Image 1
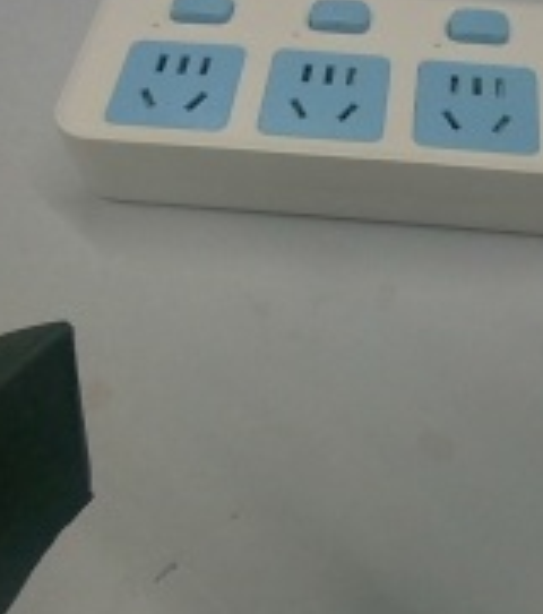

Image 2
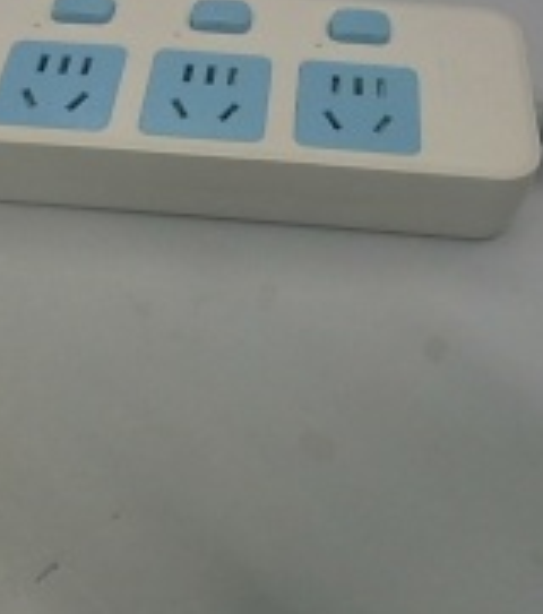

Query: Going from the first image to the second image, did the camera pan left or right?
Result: Right.
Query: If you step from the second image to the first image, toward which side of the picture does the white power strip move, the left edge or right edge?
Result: Right edge.
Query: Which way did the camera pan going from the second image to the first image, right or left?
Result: Left.
